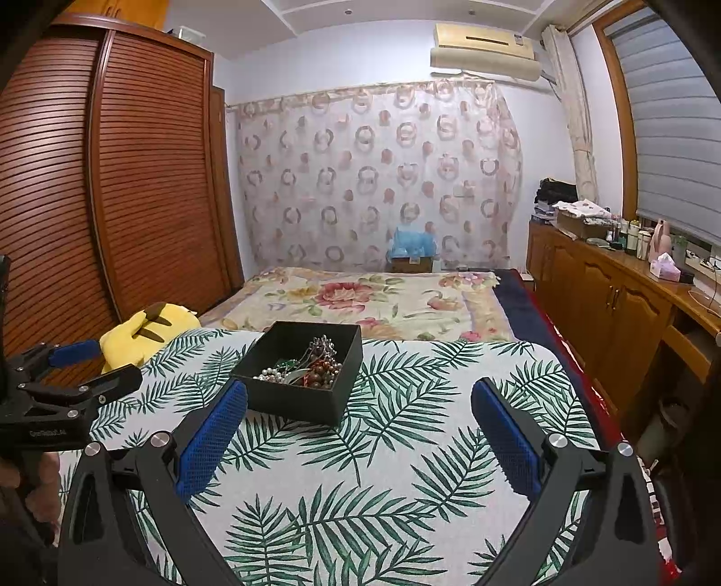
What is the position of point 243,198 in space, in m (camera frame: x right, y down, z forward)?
(-1.006, -0.918, 2.147)

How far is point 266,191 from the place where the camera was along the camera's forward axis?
209.9 cm

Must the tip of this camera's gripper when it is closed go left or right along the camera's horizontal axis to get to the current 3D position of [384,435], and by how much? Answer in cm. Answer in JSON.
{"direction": "right", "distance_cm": 2.5}

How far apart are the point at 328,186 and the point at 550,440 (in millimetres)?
2208

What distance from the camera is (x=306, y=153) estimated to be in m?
1.93

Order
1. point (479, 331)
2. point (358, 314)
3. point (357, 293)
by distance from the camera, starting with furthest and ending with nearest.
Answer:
1. point (357, 293)
2. point (358, 314)
3. point (479, 331)

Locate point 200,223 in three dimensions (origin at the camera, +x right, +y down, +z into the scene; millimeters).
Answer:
(-774, -394, 1158)

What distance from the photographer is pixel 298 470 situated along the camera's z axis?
0.751 ft

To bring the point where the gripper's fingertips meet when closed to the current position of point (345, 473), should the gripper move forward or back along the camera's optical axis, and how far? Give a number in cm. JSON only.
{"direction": "forward", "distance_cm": 9.6}

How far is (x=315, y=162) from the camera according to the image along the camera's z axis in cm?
195.9

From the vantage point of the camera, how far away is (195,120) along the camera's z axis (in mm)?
962

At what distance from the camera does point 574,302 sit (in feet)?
4.19

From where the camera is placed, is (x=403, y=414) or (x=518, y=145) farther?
(x=518, y=145)

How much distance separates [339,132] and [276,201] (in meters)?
0.76

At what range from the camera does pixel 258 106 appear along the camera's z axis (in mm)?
1794

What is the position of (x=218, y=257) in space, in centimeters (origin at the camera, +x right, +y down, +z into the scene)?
(-74.3, -24.8, 132.4)

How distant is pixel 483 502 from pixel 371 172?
212.2 centimetres

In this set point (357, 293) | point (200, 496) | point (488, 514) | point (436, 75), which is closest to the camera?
point (488, 514)

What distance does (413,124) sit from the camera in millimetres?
1733

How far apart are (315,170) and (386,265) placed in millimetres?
956

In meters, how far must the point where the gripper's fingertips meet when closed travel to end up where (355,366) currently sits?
0.22

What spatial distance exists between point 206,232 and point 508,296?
1.49 meters

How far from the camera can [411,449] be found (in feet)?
0.80

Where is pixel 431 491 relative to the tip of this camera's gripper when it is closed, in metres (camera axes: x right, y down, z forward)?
(0.062, 0.128, 0.069)

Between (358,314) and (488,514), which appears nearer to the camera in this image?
(488,514)

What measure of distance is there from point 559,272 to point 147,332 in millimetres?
2097

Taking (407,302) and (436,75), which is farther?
(436,75)
